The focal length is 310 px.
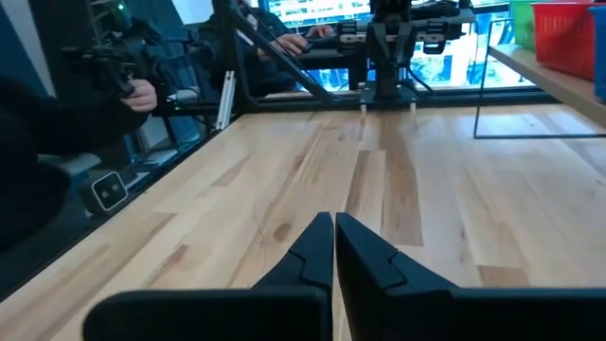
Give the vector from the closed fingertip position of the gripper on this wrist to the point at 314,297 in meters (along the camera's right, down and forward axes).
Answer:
(-0.010, -0.004, -0.074)

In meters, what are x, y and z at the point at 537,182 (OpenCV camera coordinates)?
(0.286, 0.015, 0.380)

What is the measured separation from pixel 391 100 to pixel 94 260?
1.993 ft

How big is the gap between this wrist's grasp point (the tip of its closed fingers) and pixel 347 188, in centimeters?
31.2

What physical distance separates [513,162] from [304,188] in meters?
0.30

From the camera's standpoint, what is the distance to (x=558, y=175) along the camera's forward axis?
0.39 metres

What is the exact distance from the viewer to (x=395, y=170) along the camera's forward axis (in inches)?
17.61

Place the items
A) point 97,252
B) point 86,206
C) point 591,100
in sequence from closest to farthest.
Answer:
point 591,100 → point 97,252 → point 86,206

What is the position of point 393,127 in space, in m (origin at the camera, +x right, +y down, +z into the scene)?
(0.166, -0.084, 0.603)

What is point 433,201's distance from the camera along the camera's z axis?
1.214 ft

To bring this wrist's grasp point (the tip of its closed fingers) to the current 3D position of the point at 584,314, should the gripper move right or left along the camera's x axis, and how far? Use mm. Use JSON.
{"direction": "right", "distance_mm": 22}

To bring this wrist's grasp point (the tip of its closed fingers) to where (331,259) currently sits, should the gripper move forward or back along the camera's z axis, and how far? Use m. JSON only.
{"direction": "back", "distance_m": 0.039}

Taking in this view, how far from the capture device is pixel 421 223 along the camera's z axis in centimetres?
33.6

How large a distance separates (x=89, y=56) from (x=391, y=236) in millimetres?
558

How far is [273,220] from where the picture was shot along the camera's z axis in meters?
0.37

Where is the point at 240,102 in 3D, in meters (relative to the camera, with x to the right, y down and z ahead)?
(-0.174, -0.170, 0.775)

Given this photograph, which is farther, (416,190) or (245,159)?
(245,159)

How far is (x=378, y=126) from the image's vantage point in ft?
2.01

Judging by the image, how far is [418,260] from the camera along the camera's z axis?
0.29 m

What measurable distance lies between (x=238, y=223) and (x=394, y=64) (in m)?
0.36

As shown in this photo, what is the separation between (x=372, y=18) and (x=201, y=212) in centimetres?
41.7

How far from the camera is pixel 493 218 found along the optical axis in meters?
0.33

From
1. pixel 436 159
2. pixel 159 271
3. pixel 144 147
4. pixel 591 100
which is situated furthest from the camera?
pixel 144 147

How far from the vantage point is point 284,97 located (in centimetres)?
79.5

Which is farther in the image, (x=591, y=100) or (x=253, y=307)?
(x=591, y=100)

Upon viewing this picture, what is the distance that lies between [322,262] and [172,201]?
1.379ft
